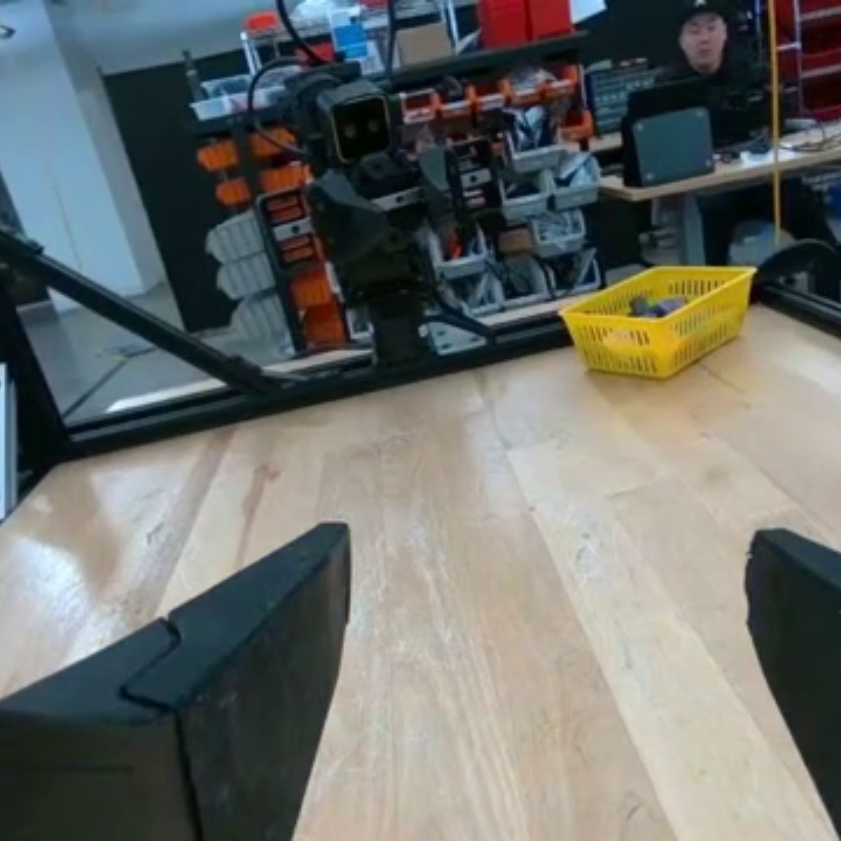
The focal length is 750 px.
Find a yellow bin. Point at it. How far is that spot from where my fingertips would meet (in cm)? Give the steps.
Where the fingertips would meet: at (541, 550), depth: about 10.9 cm
Yellow bin: at (629, 346), depth: about 62.5 cm
Forward = object depth - fingertip depth = 62.5 - 10.9 = 51.6 cm
Right of the fingertips: about 12.3 cm
Down from the fingertips: about -8.2 cm
Total distance = sqrt(forward^2 + right^2 + down^2) = sqrt(51.6^2 + 12.3^2 + (-8.2)^2) = 53.7 cm
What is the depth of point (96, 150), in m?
4.532
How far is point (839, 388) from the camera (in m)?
0.530
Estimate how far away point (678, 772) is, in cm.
26.6
